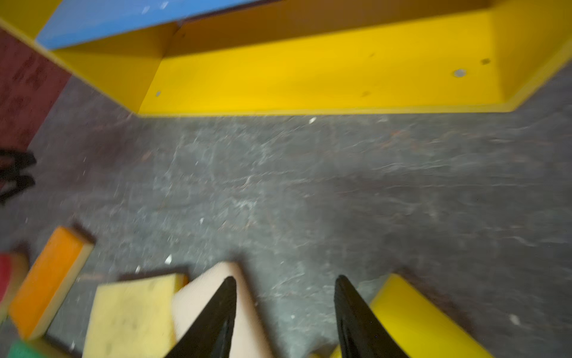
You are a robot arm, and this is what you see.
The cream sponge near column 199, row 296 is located 14.3 centimetres from the end effector's fingertips.
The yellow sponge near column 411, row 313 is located 10.9 centimetres from the end effector's fingertips.
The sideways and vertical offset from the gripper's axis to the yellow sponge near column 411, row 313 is 9.1 centimetres to the right and 5.6 centimetres down.
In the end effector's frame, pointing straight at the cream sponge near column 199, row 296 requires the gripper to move down.
